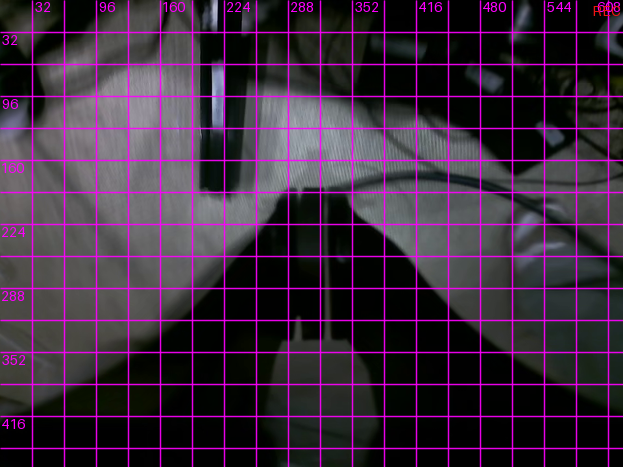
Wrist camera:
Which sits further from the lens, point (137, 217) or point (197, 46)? Point (137, 217) is the more distant one.
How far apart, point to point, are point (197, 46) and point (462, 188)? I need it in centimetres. Close to 51 centimetres.
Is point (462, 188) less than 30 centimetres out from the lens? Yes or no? No
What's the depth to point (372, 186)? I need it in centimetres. Approximately 67 centimetres.
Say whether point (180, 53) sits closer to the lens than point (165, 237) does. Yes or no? Yes
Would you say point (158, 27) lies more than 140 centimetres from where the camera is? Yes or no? No
